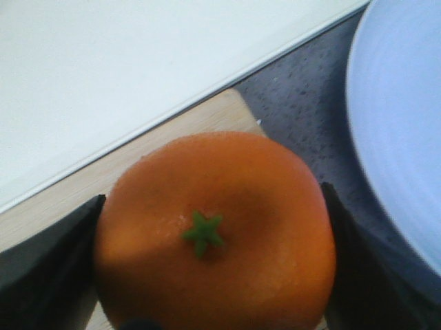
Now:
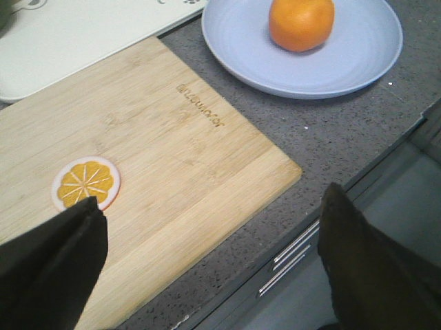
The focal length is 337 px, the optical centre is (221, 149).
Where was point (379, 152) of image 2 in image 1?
out of view
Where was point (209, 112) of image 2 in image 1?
out of view
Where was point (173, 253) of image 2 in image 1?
out of view
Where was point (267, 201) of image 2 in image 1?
out of view
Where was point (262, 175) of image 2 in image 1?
out of view
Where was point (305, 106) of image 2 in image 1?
out of view
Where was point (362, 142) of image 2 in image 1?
out of view
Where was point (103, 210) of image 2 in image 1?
out of view
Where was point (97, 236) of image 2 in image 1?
on the gripper
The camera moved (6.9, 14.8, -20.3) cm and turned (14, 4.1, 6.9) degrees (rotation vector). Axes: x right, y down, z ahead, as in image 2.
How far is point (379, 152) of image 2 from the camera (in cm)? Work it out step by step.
In image 1: out of view, so can't triangulate
Depth ≈ 32.3 cm
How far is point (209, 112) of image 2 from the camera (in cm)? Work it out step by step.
In image 1: out of view, so can't triangulate
Depth ≈ 33.6 cm
